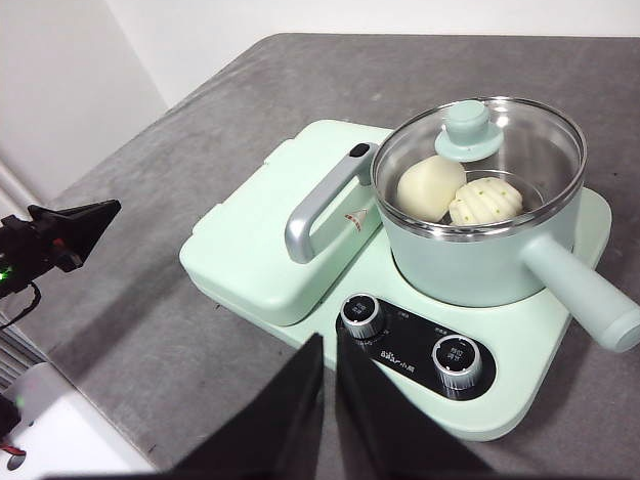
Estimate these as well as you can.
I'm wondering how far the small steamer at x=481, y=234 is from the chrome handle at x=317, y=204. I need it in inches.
5.9
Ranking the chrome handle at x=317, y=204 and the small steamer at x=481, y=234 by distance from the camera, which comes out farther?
chrome handle
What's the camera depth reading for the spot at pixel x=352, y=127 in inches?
21.1
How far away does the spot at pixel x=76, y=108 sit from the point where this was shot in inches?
56.2
